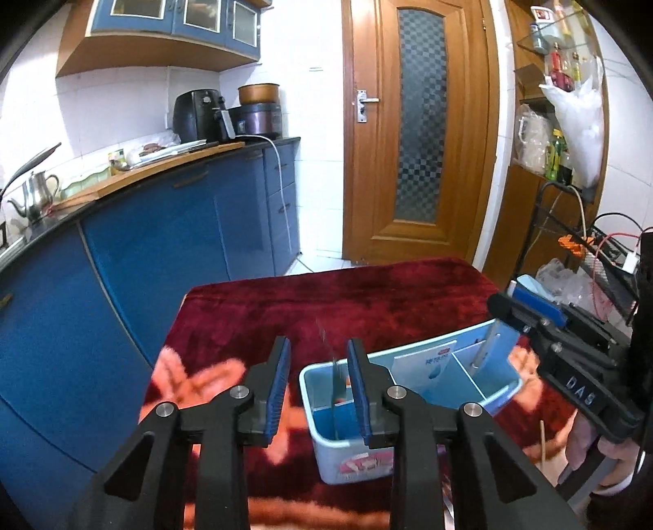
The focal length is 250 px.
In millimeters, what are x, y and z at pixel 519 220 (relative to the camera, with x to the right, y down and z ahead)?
(917, -272, 877)

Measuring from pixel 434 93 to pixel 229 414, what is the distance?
1.450 m

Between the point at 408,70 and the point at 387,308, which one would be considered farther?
the point at 408,70

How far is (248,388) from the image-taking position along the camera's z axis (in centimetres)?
7.7

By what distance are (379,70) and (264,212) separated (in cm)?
93.8

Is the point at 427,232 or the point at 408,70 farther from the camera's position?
the point at 427,232

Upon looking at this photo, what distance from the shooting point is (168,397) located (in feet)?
0.753

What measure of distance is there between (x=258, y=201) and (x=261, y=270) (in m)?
0.334

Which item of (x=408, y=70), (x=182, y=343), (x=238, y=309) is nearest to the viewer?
(x=182, y=343)

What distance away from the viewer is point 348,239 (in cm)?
150.8

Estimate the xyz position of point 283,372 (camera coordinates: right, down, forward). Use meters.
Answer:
(-0.015, 0.039, 0.099)

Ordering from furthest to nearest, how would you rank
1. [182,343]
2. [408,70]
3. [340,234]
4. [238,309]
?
[340,234], [408,70], [238,309], [182,343]

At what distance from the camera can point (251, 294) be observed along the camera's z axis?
1.290ft

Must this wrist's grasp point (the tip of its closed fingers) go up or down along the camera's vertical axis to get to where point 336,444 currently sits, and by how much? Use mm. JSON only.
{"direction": "down", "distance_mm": 53}

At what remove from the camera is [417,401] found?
71mm

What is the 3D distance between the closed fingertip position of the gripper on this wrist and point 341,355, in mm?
176

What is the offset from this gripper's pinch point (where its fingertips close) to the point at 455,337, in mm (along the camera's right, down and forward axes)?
(108, 12, 49)

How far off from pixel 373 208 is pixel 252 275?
2.449 ft

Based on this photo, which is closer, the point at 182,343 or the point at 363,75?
the point at 182,343

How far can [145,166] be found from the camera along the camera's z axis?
0.552m

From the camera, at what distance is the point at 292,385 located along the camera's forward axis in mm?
259

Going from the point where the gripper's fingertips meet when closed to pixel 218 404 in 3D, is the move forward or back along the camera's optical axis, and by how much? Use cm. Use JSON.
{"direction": "back", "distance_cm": 6.2}

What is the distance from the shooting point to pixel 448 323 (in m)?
0.333

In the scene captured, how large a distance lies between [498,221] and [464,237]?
0.881ft

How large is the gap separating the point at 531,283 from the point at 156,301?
99.7cm

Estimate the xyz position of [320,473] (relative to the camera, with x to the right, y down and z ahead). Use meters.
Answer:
(0.000, 0.162, 0.164)

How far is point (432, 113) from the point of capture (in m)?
1.001
